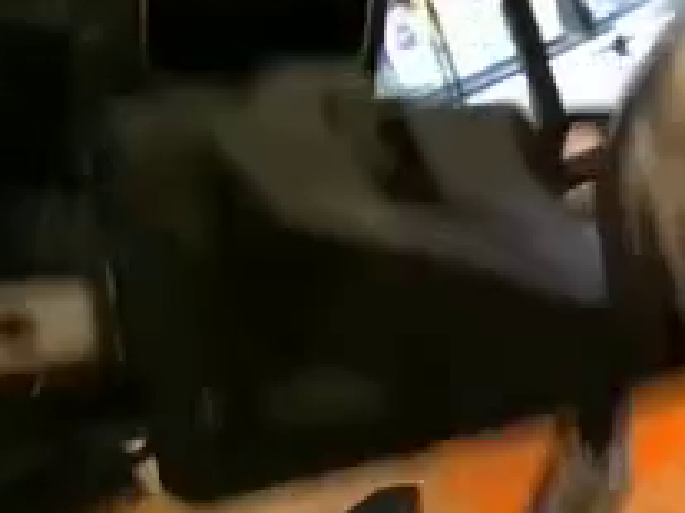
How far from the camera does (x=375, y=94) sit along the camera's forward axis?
0.608 feet

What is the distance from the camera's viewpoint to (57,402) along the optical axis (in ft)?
0.572

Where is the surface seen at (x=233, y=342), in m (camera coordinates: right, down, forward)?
(-0.015, 0.013, 0.162)

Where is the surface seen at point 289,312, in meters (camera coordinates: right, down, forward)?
(-0.007, 0.008, 0.155)

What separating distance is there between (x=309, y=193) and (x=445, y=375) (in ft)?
0.115

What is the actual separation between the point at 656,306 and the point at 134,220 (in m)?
0.078

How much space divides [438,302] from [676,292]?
31 millimetres

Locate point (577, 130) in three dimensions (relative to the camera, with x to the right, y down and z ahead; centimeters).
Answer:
(5.9, -3.1, 26.6)

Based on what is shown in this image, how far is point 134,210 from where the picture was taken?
161 mm

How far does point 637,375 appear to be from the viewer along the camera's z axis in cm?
12.1

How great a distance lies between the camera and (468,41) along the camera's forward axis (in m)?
3.478

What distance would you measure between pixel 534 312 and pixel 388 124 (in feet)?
0.197

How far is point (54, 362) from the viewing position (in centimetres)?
16.8

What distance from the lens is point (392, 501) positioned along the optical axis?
98 millimetres

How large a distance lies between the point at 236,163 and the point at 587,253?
0.055m

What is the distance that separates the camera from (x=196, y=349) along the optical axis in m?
0.162

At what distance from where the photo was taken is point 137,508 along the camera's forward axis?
52.8 cm
